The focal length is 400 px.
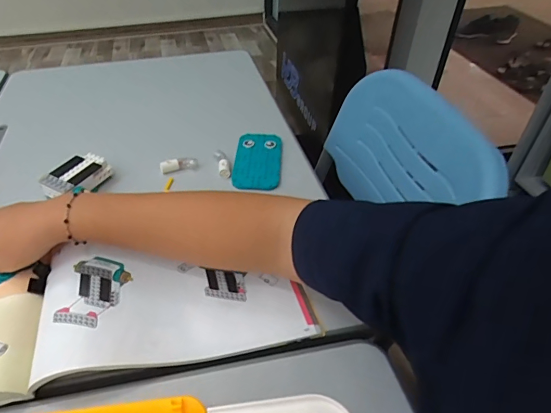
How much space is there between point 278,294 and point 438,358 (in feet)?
0.531

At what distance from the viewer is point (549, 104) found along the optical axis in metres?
1.382

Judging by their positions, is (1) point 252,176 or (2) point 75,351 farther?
(1) point 252,176

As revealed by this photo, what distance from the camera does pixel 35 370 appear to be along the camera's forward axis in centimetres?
31.6

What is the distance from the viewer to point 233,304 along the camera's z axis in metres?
0.394

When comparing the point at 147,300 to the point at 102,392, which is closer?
the point at 102,392

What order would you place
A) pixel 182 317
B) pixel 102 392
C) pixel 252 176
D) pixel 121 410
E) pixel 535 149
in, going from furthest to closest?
pixel 535 149, pixel 252 176, pixel 182 317, pixel 102 392, pixel 121 410

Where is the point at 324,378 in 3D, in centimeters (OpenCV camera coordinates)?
(4.0, 14.5, 34.5)

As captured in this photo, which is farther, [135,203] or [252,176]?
[252,176]

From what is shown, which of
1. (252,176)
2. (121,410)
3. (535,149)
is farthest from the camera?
(535,149)

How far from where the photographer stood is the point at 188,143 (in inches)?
32.82

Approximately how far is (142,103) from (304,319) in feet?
2.018

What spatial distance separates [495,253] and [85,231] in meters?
0.316

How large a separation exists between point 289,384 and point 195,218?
16.2cm

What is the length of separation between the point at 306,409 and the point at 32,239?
0.911 feet

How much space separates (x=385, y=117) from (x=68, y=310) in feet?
1.893

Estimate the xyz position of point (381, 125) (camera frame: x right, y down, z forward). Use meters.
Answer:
(0.182, -0.141, 0.723)

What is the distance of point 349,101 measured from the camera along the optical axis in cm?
79.5

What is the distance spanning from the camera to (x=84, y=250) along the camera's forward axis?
39.7cm

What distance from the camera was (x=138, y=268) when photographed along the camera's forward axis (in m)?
0.400

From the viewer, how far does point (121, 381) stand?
329 millimetres

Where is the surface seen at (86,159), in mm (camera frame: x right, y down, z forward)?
(-253, -63, 519)

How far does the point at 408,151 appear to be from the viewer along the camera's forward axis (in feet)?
2.197
